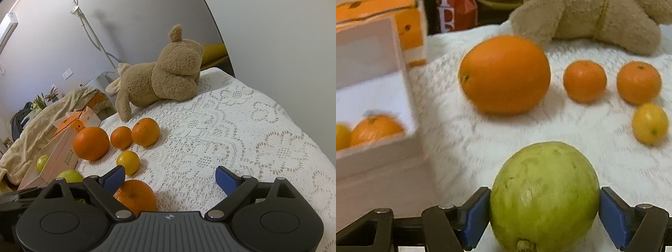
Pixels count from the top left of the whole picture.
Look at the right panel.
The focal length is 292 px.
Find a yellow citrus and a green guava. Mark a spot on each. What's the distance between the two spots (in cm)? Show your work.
Yellow citrus: at (649, 123), depth ≈ 22.5 cm
Green guava: at (544, 201), depth ≈ 11.2 cm
Difference across the image ≈ 9.1 cm
Depth difference = 22.5 - 11.2 = 11.3 cm
Total distance = sqrt(difference across the image^2 + depth difference^2) = sqrt(9.1^2 + 11.3^2) = 14.5 cm
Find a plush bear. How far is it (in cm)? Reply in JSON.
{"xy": [601, 9], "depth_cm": 34.0}
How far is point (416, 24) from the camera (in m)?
0.276
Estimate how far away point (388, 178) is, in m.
0.131
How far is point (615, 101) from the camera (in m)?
0.280
